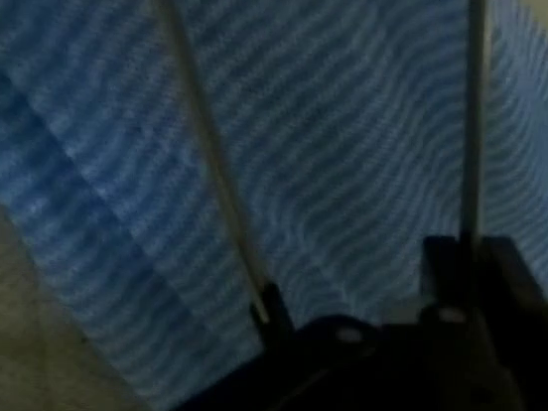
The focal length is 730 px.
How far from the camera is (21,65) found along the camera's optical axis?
161mm

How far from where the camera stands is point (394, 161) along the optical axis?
0.671 feet

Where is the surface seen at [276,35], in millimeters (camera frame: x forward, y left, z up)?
(181, -1, 42)

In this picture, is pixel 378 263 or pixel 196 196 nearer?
pixel 196 196

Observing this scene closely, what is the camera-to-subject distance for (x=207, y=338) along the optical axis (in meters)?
0.199

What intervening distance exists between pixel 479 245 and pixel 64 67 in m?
0.101

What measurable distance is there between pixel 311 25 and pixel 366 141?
3.6 cm

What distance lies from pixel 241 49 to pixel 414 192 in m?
0.068

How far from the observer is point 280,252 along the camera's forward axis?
0.201m

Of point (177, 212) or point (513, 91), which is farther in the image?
point (513, 91)

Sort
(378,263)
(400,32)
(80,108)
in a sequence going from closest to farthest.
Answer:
(80,108) → (400,32) → (378,263)

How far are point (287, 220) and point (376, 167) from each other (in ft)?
0.096

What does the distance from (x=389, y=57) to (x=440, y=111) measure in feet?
0.078

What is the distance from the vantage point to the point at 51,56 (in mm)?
164

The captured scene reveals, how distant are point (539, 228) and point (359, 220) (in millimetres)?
71

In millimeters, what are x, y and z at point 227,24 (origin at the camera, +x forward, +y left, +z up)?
(176, 11, 44)

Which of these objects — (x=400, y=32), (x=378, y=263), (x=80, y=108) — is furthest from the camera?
(x=378, y=263)

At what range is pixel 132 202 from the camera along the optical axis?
0.179 meters

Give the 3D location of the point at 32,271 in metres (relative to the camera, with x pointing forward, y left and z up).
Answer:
(0.193, 0.062, -0.017)

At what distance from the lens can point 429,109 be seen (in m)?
0.206

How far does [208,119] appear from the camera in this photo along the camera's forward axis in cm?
17.8

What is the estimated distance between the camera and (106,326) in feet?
0.610

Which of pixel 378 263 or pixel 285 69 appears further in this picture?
pixel 378 263
